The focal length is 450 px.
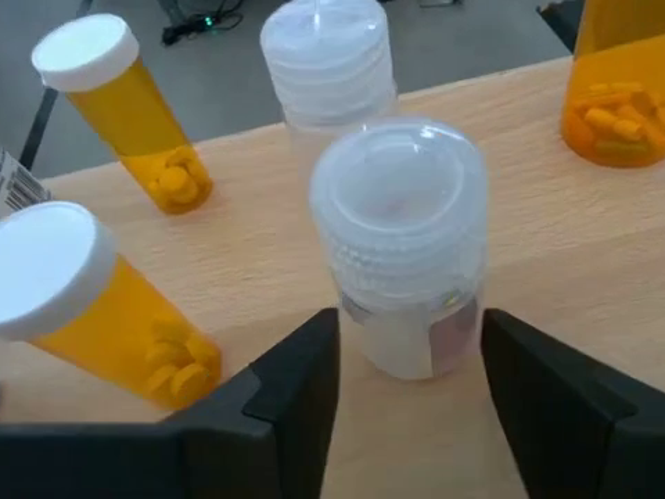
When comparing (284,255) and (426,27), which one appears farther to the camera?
(426,27)

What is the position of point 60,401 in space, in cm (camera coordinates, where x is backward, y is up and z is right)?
(-12.7, -4.1, -7.4)

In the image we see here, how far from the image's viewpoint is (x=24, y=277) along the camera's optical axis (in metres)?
0.077

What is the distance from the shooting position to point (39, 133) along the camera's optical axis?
1.977 meters

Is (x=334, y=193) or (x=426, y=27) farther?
(x=426, y=27)

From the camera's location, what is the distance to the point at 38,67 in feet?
0.394

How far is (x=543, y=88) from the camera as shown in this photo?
16.4cm

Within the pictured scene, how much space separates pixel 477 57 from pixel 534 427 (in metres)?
1.892

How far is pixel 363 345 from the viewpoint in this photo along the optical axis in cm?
11.1

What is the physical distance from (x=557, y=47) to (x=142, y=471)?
6.613 ft

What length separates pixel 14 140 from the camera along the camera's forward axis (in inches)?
78.09

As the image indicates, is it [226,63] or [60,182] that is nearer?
[60,182]

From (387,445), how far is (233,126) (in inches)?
69.98

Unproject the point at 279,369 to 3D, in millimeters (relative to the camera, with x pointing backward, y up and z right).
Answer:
(-74, -20, -9)

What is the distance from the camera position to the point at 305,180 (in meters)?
0.160

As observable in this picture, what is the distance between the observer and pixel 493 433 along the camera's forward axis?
101mm

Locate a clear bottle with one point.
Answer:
[398,237]

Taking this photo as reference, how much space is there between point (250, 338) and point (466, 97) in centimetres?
11.9
